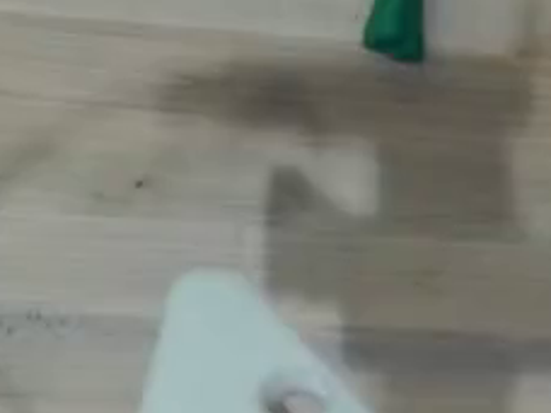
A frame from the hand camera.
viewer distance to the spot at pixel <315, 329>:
0.430 m
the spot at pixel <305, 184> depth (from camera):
0.434 m
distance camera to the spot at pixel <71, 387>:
0.436 m
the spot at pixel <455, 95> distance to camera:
0.432 m
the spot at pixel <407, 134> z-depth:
0.432 m
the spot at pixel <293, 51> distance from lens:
0.436 m
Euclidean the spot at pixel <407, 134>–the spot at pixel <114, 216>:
0.147 m
